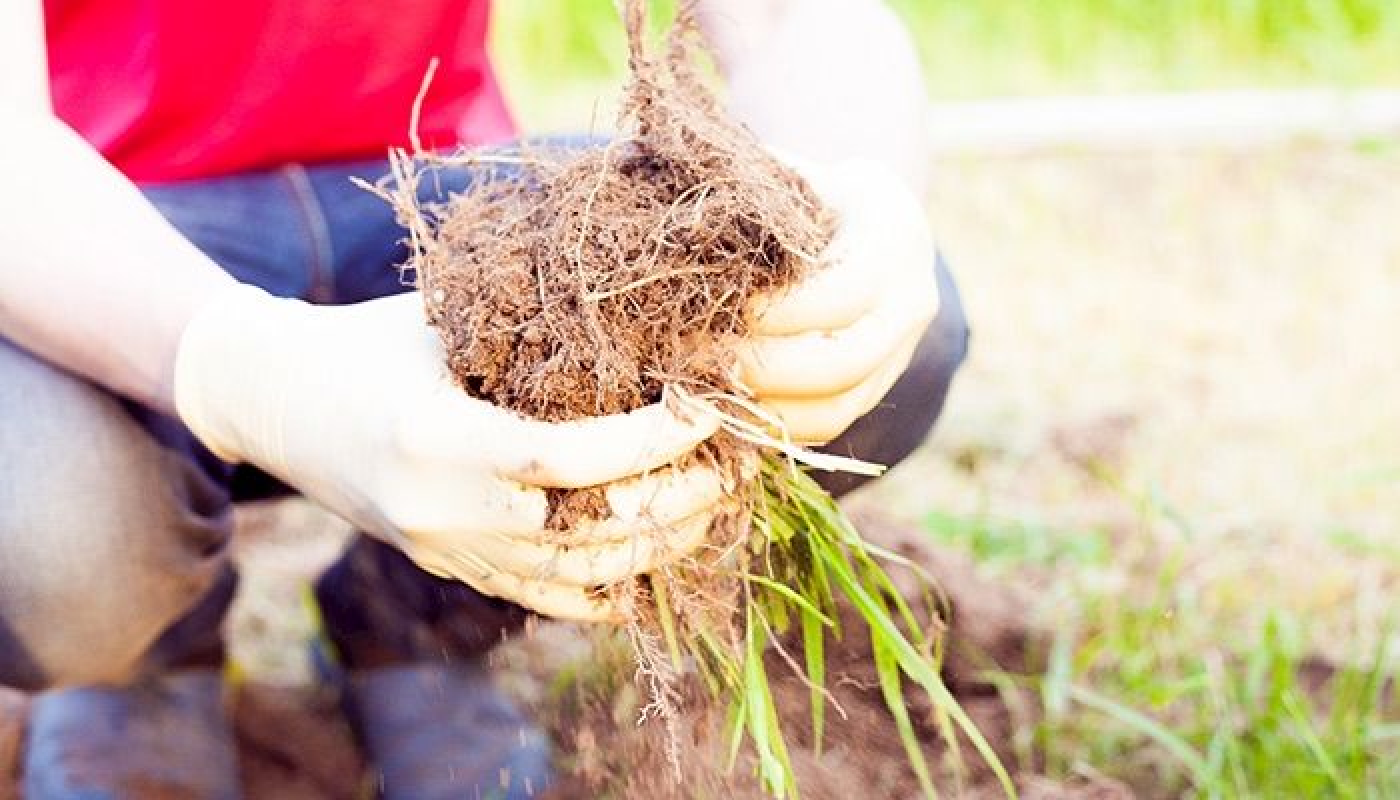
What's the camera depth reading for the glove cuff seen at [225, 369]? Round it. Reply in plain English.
In camera coordinates, the glove cuff seen at [225, 369] has a depth of 107 cm.

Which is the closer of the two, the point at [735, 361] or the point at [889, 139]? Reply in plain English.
Of the point at [889, 139] and the point at [735, 361], the one nearer the lens is the point at [735, 361].

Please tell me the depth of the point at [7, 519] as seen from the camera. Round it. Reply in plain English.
In camera coordinates, the point at [7, 519] has a depth of 114 cm.

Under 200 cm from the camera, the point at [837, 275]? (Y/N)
Y

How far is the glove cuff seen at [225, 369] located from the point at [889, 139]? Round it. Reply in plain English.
The distance separating the glove cuff seen at [225, 369] and the point at [889, 139] is roughly 37 cm.

